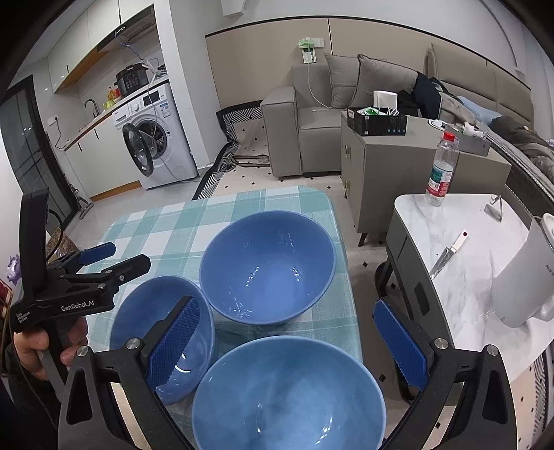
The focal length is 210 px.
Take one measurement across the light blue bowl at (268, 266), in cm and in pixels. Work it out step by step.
Real size ≈ 16.4 cm
Edge pixels: (207, 298), (329, 237)
Size in the image = sqrt((329 - 207)^2 + (298 - 237)^2) = 136 px
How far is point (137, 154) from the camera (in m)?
1.29
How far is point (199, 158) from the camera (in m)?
1.47
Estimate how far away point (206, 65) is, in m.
1.22
